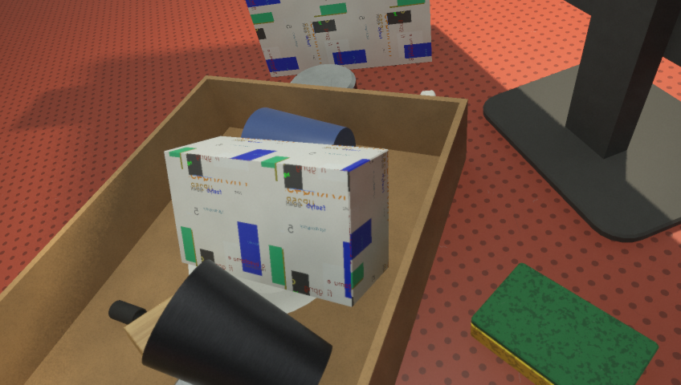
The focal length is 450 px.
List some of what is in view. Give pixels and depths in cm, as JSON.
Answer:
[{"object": "cup", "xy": [232, 336], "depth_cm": 26.2}, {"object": "cap", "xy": [125, 312], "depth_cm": 39.2}, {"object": "sponge", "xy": [558, 334], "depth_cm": 30.8}, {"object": "box", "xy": [284, 212], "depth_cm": 31.7}]

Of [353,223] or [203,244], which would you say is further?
[203,244]

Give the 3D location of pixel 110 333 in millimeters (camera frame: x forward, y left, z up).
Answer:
(401, 203, -124)

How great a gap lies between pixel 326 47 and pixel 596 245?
1.296 ft

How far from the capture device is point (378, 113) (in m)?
0.46

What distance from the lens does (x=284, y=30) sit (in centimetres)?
58.5

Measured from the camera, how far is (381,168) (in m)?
0.33

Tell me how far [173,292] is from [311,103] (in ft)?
0.77

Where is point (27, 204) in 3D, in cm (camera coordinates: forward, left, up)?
(54.8, 37.7, -1.4)

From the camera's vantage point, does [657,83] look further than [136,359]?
Yes

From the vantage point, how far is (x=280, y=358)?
0.27 meters

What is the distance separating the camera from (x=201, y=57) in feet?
2.35

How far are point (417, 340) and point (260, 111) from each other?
0.24 meters

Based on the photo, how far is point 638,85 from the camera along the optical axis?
36.8cm

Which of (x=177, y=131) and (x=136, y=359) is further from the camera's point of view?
(x=177, y=131)

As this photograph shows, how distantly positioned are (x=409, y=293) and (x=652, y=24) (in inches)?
10.25

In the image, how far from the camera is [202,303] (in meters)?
0.26

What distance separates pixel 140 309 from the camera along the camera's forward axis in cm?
39.5
